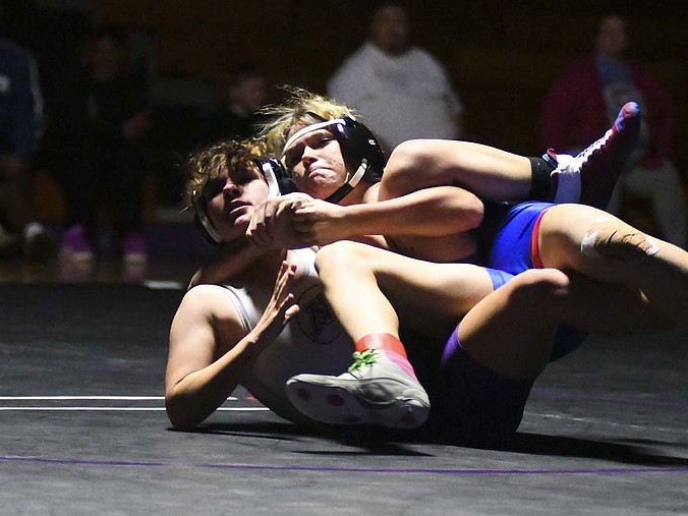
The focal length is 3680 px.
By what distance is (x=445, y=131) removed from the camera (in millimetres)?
17546

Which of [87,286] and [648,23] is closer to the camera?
[87,286]

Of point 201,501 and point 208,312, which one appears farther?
point 208,312

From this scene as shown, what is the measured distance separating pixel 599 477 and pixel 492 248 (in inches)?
36.9

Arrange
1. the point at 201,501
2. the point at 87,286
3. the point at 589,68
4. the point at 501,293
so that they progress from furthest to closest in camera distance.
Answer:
the point at 589,68 → the point at 87,286 → the point at 501,293 → the point at 201,501

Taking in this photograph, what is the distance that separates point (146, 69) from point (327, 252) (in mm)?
11809

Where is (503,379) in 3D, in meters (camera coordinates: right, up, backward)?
(0.28, -0.21, -6.40)

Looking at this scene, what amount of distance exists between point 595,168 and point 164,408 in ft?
3.62

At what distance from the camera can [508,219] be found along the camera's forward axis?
6.64 meters

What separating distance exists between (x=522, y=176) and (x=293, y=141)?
43 centimetres

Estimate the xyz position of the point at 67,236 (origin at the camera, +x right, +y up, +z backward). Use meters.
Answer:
(-1.29, 0.10, -17.16)

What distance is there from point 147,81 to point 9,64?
42.5 inches

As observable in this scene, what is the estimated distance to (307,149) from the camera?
675cm

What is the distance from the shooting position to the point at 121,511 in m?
4.91

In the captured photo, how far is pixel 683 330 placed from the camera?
1208 centimetres

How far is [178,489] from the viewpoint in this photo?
5329 millimetres

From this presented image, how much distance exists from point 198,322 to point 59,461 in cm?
83

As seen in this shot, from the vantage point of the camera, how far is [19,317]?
11323mm

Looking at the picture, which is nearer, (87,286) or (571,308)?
(571,308)

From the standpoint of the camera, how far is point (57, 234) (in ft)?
60.6

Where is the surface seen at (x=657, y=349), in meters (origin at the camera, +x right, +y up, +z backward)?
(0.92, -0.27, -10.75)

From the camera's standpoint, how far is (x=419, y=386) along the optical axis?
5.77 meters

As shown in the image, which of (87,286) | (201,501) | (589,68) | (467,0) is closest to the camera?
(201,501)
